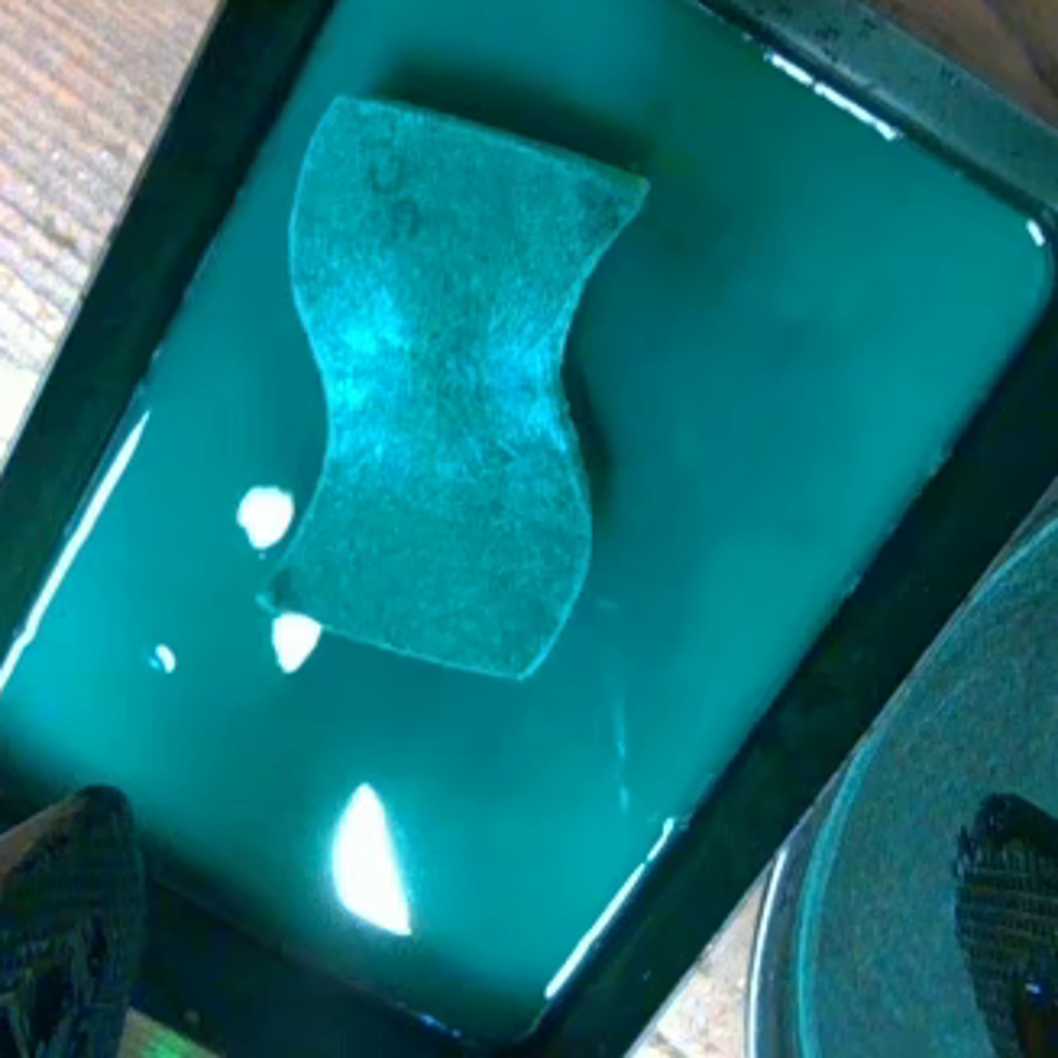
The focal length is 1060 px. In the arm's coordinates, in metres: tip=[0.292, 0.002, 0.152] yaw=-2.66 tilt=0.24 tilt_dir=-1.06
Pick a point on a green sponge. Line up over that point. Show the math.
Green sponge: at (457, 221)
Going straight down, the gripper lands at: (547, 495)
Offset right in the picture ≈ -0.019 m
Offset up in the picture ≈ 0.058 m
Picture right, in the arm's axes = (cos(yaw), sin(yaw)) = (cos(-2.66), sin(-2.66)) = (-0.886, -0.463)
Picture up, in the arm's axes = (-sin(yaw), cos(yaw)) = (0.463, -0.886)
Move = offset right · picture right + offset up · picture up = -0.019 · (-0.886, -0.463) + 0.058 · (0.463, -0.886) = (0.044, -0.043) m
Goal = tip + move = (0.292, 0.002) + (0.044, -0.043) = (0.336, -0.041) m
Distance to move = √(0.044² + (-0.043)²) = 0.062 m
Already lined up (within 0.02 m)? 0.062 ≥ 0.02, so no
